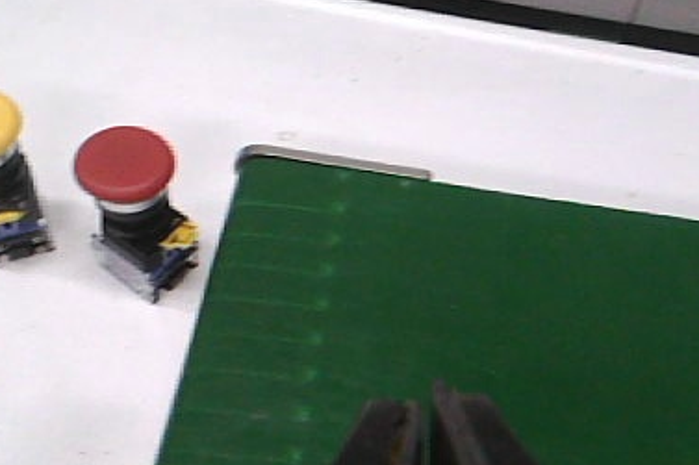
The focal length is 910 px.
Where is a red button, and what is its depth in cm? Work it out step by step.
Position in the image: (127, 160)
Edges: (75, 164), (173, 164)
Size in pixels = 173 - 75 = 98 px
True size ≈ 3.6 cm
Distance from the camera = focal length * true size / size in pixels = 910 * 3.6 / 98 = 33.4 cm
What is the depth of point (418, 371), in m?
0.322
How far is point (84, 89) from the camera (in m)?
0.470
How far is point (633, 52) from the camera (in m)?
0.531
